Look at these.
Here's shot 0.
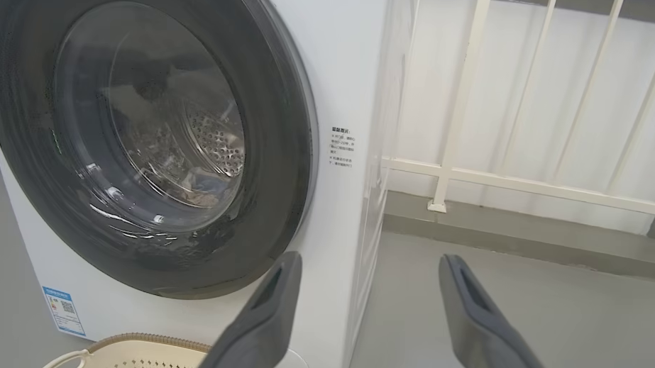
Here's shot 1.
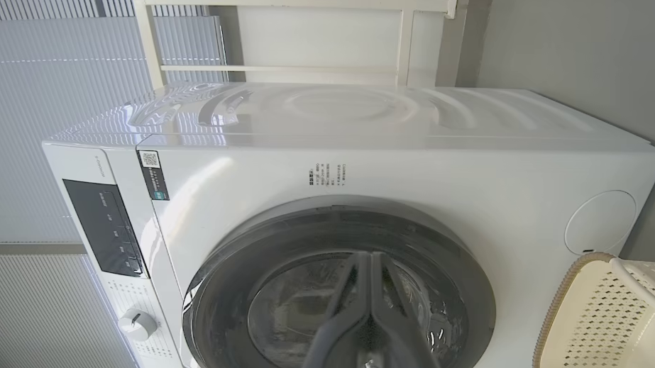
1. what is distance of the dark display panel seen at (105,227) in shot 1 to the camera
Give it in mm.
approximately 458 mm
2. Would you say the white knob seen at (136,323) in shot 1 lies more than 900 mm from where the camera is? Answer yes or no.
no
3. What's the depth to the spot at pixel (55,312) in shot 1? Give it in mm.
approximately 1609 mm
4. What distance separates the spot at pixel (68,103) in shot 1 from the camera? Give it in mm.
approximately 1237 mm
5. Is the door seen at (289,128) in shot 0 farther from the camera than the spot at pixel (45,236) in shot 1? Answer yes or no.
no
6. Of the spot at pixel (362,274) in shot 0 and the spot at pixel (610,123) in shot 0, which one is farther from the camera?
the spot at pixel (610,123) in shot 0
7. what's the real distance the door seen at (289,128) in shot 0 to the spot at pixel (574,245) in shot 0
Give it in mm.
approximately 1085 mm
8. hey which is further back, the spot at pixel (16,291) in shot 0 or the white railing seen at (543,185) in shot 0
the white railing seen at (543,185) in shot 0
